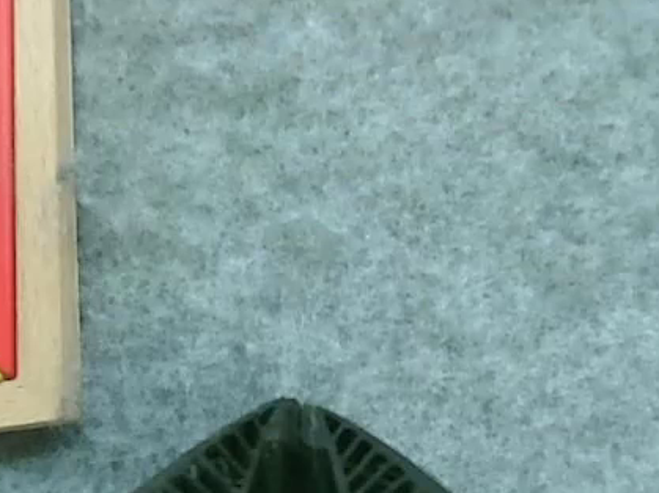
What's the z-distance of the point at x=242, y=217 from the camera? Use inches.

6.1

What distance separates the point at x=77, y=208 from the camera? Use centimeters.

15.9

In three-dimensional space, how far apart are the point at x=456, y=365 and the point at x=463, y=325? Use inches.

0.3

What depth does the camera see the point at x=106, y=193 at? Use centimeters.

16.0

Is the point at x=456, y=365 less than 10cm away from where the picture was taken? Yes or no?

No

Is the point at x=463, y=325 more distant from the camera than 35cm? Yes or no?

No

